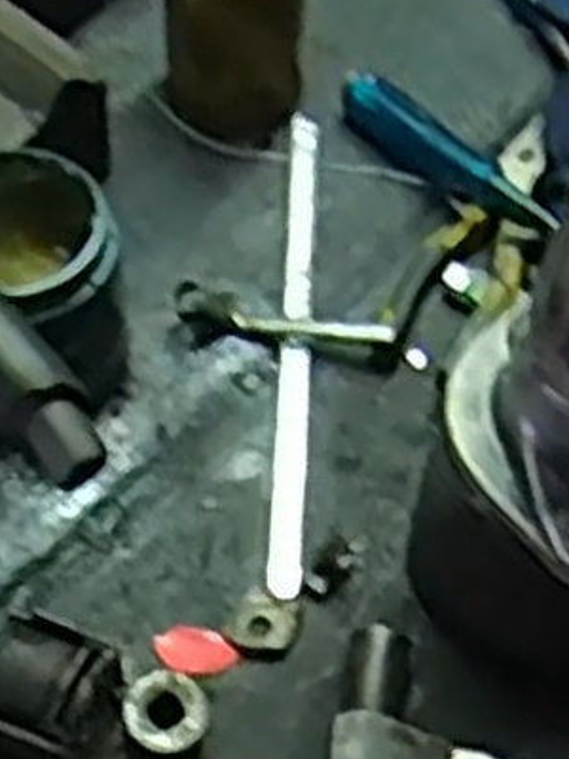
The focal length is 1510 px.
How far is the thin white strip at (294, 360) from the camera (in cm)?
76.2
